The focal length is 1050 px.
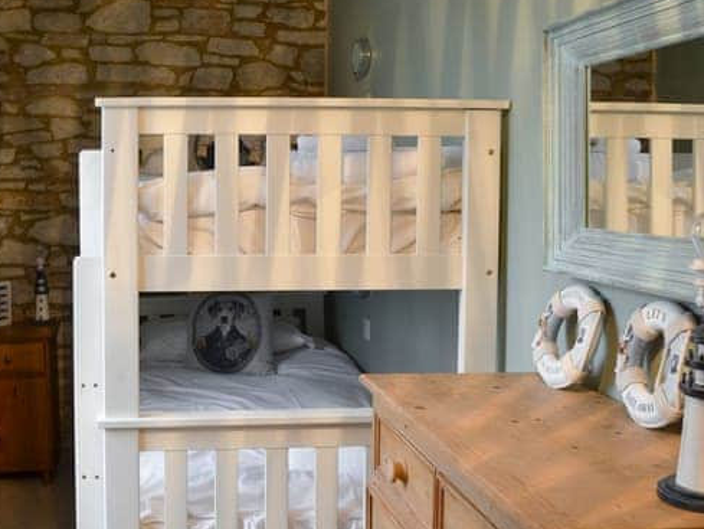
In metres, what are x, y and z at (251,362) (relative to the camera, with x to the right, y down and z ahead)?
(-0.41, 0.40, 4.29)

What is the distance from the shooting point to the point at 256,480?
2811mm

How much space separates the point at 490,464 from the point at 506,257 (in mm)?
1188

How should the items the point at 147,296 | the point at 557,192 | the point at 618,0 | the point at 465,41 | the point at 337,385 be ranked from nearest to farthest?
the point at 618,0, the point at 557,192, the point at 465,41, the point at 337,385, the point at 147,296

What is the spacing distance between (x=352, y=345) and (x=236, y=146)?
7.80ft

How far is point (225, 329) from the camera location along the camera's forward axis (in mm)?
4341

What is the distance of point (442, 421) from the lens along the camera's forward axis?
5.59 ft

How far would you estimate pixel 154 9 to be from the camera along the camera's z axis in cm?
531

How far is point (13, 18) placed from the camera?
521 centimetres

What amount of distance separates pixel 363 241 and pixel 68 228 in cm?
304

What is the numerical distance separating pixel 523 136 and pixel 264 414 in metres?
0.89

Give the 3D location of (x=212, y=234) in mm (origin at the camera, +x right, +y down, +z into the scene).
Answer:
(-331, -72, 2514)

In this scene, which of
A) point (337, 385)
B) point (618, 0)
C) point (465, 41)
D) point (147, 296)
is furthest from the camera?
point (147, 296)

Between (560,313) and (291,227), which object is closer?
(560,313)

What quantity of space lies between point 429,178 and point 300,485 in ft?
2.89

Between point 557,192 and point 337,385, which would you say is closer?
point 557,192

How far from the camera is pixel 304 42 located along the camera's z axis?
5.43m

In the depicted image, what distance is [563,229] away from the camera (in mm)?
2171

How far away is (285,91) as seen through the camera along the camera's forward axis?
541 cm

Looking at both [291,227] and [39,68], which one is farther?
[39,68]

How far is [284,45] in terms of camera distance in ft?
17.8

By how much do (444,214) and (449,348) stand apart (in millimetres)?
713

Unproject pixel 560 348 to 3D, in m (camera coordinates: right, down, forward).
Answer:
(0.45, 0.18, 2.25)
